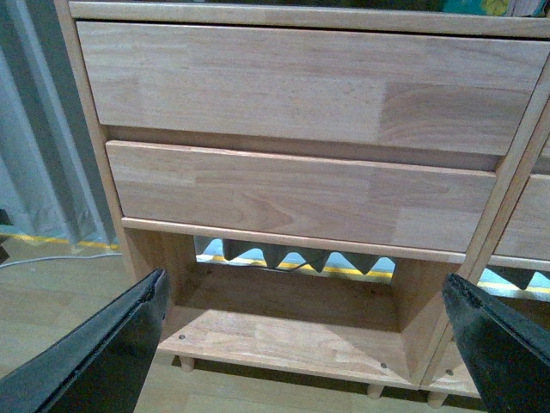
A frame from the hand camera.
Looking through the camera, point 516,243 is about 49 cm away.
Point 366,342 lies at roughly 79 cm from the camera.
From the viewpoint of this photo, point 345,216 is 50 cm away.
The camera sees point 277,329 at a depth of 82 cm.
